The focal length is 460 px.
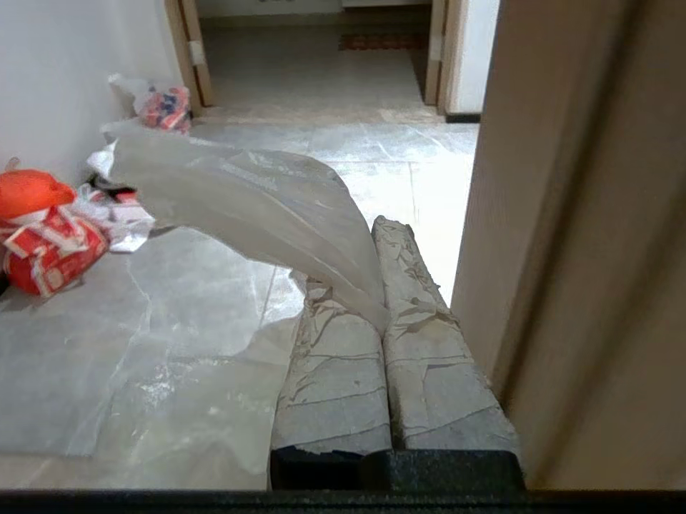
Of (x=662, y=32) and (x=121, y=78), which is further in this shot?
(x=121, y=78)

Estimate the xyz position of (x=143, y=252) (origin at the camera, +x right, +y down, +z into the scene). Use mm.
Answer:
(-609, -13, 1389)

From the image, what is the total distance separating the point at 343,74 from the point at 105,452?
2285mm

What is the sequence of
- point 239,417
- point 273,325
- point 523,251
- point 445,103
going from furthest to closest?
point 445,103
point 273,325
point 239,417
point 523,251

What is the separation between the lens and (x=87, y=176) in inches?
65.37

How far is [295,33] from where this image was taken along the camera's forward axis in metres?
3.337

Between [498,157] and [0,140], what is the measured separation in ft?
4.632

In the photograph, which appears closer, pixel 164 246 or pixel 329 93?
pixel 164 246

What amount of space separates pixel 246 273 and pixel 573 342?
111.5 centimetres

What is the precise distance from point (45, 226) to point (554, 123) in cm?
124.8

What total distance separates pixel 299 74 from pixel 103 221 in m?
1.649

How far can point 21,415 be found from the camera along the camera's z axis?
3.140 feet

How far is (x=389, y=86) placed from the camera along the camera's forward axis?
245.2cm

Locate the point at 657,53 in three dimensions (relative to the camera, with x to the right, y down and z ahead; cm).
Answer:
(12.1, -7.9, 18.2)

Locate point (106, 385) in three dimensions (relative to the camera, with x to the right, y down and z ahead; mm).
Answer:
(-529, 289, 1013)

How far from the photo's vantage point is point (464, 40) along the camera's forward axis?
1.834m

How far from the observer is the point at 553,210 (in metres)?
0.260

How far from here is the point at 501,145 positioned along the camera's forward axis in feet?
1.125

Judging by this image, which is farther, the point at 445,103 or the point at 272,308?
the point at 445,103

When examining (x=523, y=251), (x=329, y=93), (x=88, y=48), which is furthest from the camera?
(x=329, y=93)

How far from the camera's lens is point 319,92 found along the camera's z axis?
2.406 m

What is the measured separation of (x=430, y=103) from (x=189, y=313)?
1579mm

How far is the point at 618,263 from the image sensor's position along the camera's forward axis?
21.5cm
